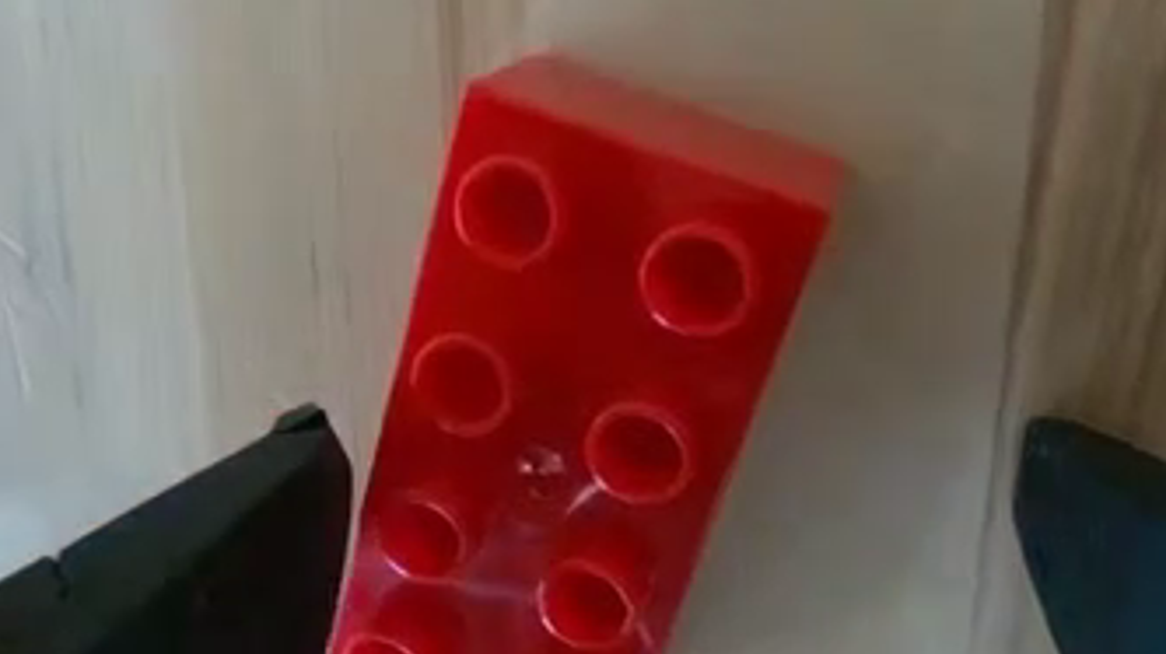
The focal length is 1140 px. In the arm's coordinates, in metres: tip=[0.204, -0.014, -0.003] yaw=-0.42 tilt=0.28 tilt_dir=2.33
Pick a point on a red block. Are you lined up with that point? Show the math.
Red block: pixel (628, 225)
Where the gripper would land: (692, 463)
Offset right in the picture: about -0.004 m
Offset up in the picture: about 0.026 m
Picture right, in the arm's axes = (cos(yaw), sin(yaw)) = (cos(-0.42), sin(-0.42)) = (0.913, -0.408)
Picture up, in the arm's axes = (-sin(yaw), cos(yaw)) = (0.408, 0.913)
Move = offset right * picture right + offset up * picture up = -0.004 * (0.913, -0.408) + 0.026 * (0.408, 0.913) = (0.007, 0.025) m
Target = tip + move = (0.204, -0.014) + (0.007, 0.025) = (0.211, 0.011) m
Length of the move = sqrt(0.007^2 + 0.025^2) = 0.026 m
Lined up (within 0.02 m)? 0.026 >= 0.02, so no
